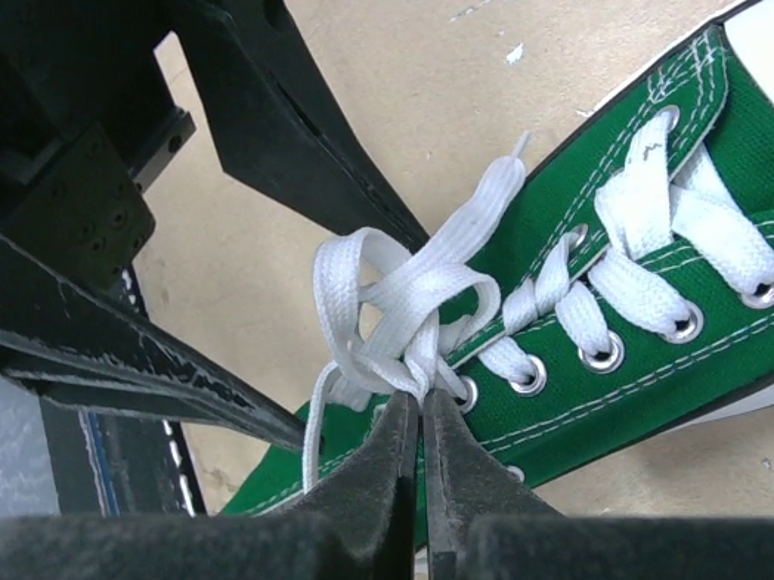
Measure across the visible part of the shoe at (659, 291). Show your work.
Actual span: about 8.2 cm
Edge pixels: (573, 135), (727, 415)
Apparent span = sqrt((727 - 573)^2 + (415 - 135)^2) = 320 px
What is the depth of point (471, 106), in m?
0.228
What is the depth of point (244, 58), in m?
0.147
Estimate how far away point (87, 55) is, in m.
0.139
